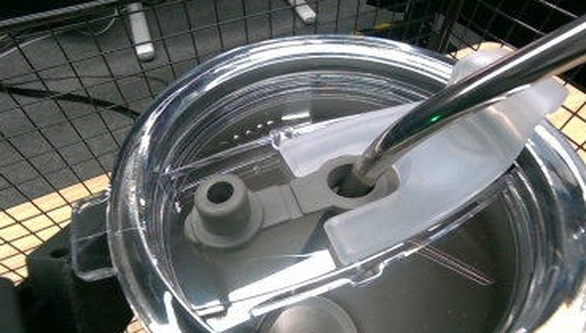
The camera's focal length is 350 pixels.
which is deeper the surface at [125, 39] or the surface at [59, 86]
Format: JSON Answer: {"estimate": "surface at [125, 39]"}
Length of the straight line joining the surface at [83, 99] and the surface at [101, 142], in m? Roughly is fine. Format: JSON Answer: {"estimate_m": 0.2}
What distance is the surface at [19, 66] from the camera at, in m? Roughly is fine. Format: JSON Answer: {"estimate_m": 1.4}
